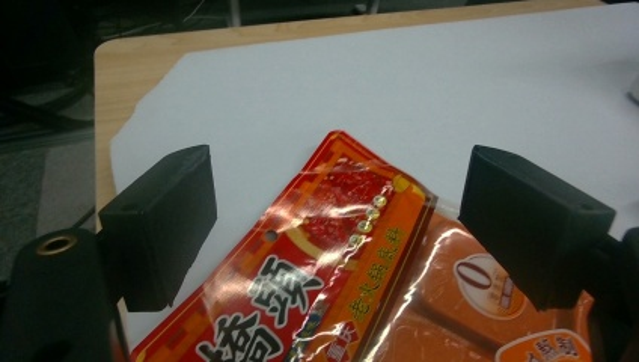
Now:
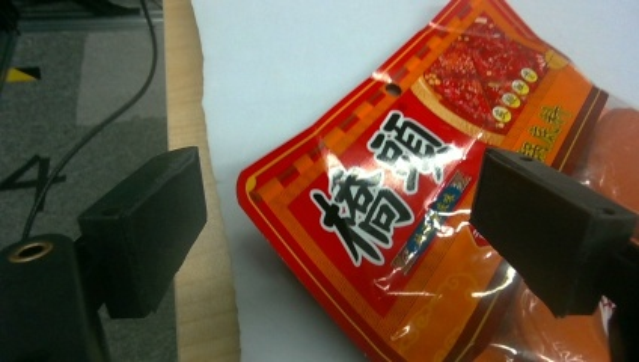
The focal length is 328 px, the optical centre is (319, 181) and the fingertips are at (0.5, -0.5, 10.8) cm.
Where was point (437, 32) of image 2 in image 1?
[307, 177]
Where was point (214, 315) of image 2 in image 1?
out of view
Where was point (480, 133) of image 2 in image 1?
[338, 261]
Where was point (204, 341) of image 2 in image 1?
out of view
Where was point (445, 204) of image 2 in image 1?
[308, 331]
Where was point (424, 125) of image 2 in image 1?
[293, 264]
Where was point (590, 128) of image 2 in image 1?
[417, 245]
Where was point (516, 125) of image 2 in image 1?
[367, 249]
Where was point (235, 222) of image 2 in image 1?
out of view
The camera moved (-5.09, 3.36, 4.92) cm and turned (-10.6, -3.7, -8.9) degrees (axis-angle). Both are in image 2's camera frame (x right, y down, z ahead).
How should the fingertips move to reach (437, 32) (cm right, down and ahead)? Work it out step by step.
In image 1: (307, 177)
Lens distortion: small
With the camera's turn undone = (307, 177) rotated by (10.6, 3.7, 8.9) degrees = (334, 116)
Shift in x = 334 - 437 = -103 px
Pixels from centre = 334 - 319 = 15 px
Depth = (focal length × move right - pixels from centre × move ahead) / shift = (328 × (-5.09) - 15 × 4.92) / (-103) = (-1669.52 - 73.8) / (-103) = -1743.32 / (-103) = 16.9 cm
Right of the camera = (x - centre x) × depth / focal length = (437 - 319) × 16.9 / 328 = 6.1 cm
Down from the camera = (y - centre y) × depth / focal length = (32 - 181) × 16.9 / 328 = -7.7 cm
Offset = (right, down, depth) - fingertips = (6.1, -7.7, 16.9) - (0.5, -0.5, 10.8) = (5.6, -7.2, 6.1) cm
Would closing now pinch that exact spot? no
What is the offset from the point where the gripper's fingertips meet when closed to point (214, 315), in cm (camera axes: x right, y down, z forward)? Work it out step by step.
In image 1: out of view, so can't triangulate
Estimated depth ≈ 12.2 cm
Right of the camera = (x - centre x) × depth / focal length = (214 - 319) × 12.2 / 328 = -3.9 cm
Down from the camera = (y - centre y) × depth / focal length = (315 - 181) × 12.2 / 328 = 5.0 cm
Offset = (right, down, depth) - fingertips = (-3.9, 5.0, 12.2) - (0.5, -0.5, 10.8) = (-4.4, 5.5, 1.4) cm
Would closing now pinch that exact spot? no
